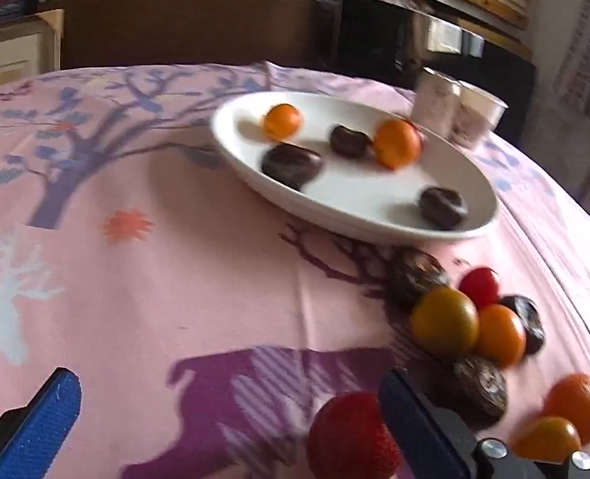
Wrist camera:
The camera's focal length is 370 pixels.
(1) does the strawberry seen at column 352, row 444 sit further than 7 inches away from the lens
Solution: no
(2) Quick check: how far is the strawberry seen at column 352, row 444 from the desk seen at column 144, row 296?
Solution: Just about 4.9 inches.
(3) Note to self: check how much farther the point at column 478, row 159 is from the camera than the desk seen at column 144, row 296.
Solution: 10.7 inches more distance.
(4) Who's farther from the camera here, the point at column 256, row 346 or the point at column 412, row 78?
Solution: The point at column 412, row 78, it's more distant.
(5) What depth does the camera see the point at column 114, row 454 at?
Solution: Depth: 4.3 inches.
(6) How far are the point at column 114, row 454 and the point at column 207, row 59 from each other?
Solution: About 45.4 inches.
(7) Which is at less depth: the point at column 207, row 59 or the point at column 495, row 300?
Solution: The point at column 495, row 300 is closer.
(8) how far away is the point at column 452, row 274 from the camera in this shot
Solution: Roughly 9.7 inches.
